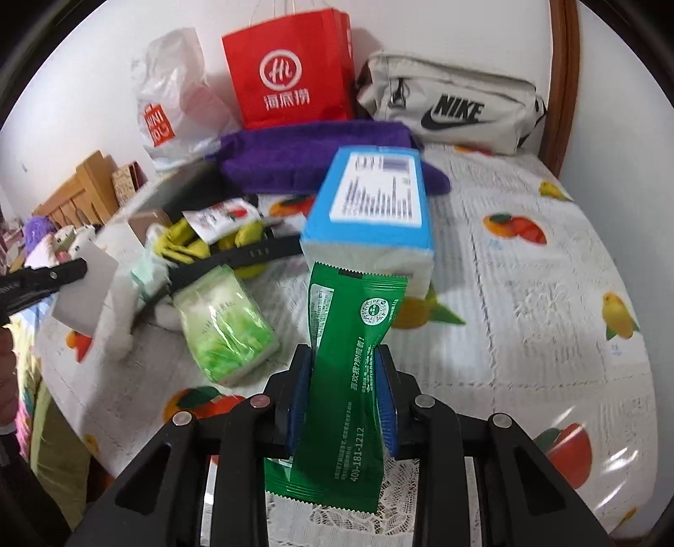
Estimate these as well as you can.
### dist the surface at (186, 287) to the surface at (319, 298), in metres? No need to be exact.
~0.13 metres

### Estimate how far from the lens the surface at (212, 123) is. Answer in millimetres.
~413 millimetres

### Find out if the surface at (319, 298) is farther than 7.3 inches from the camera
No

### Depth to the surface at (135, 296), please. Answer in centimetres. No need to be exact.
~20 centimetres

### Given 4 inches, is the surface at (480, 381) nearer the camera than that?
No

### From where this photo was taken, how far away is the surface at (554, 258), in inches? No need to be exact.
~8 inches

